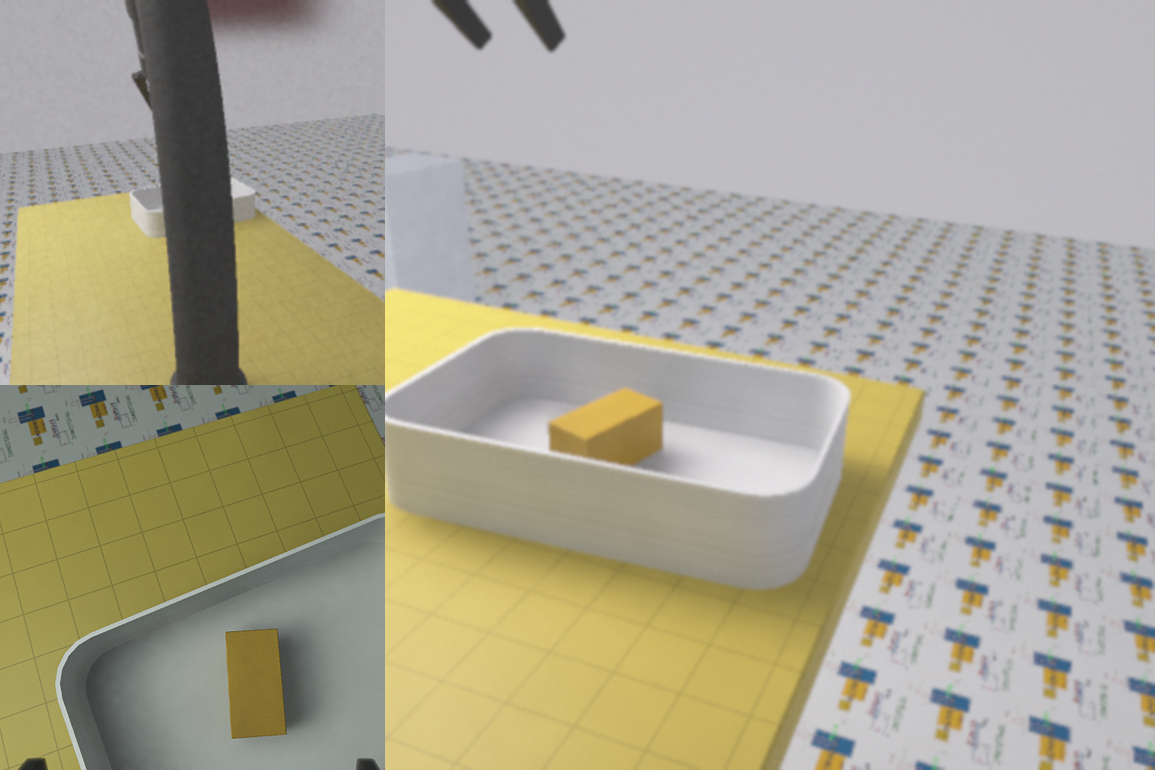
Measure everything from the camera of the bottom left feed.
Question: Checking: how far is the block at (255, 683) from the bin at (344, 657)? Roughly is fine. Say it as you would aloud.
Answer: Eight centimetres

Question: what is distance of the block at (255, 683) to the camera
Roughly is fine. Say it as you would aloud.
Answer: Thirty-one centimetres

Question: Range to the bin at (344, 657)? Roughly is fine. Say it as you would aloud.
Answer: Thirty-five centimetres

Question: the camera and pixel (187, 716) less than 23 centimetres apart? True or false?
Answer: False

